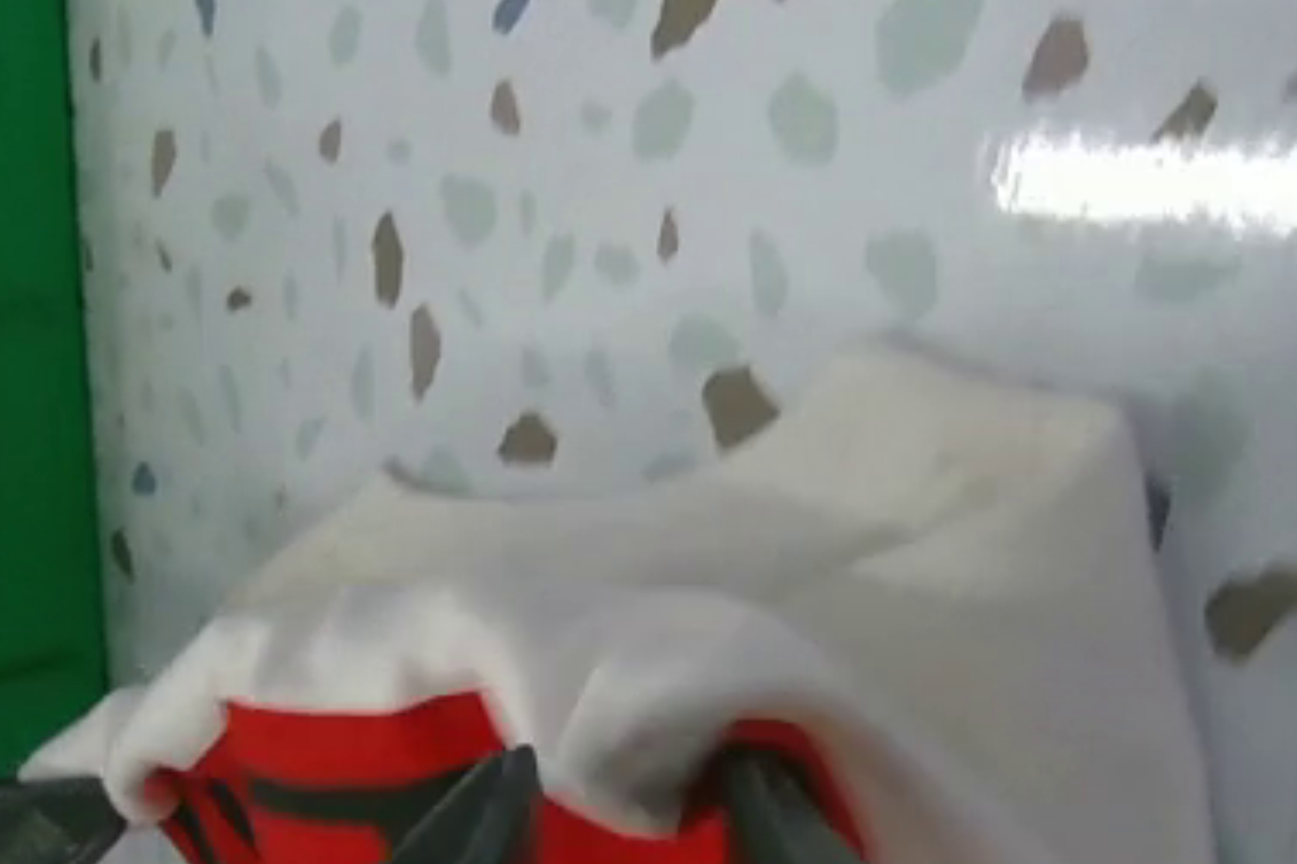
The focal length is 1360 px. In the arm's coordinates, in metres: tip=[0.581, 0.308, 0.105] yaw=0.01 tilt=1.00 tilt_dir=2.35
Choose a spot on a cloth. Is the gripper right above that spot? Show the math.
Cloth: at (899, 593)
Going straight down, the gripper lands at: (627, 769)
Gap right in the image ≈ 0.000 m
Gap up in the image ≈ 0.013 m
Image right, in the arm's axes = (cos(yaw), sin(yaw)) = (cos(0.01), sin(0.01)) = (1.000, 0.010)
Image up, in the arm's axes = (-sin(yaw), cos(yaw)) = (-0.010, 1.000)
Move = gap right * image right + gap up * image up = 0.000 * (1.000, 0.010) + 0.013 * (-0.010, 1.000) = (0.000, 0.013) m
Goal = tip + move = (0.581, 0.308) + (0.000, 0.013) = (0.581, 0.321) m
Distance to move = sqrt(0.000^2 + 0.013^2) = 0.013 m
Lined up (within 0.02 m)? 0.013 < 0.02, so yes
